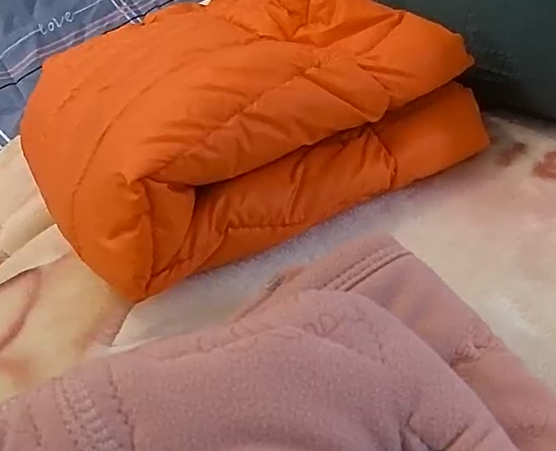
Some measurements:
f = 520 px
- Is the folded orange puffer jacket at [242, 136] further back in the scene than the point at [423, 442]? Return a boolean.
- True
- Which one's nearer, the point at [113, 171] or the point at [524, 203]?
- The point at [113, 171], it seems.
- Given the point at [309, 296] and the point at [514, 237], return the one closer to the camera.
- The point at [309, 296], it seems.
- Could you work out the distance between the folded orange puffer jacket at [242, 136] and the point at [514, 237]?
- It's about 12.9 centimetres.
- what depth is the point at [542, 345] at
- Around 18.2 centimetres.
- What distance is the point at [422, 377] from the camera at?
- I'd estimate 11.3 centimetres.
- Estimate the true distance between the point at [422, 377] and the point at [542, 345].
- That's roughly 10.0 centimetres.
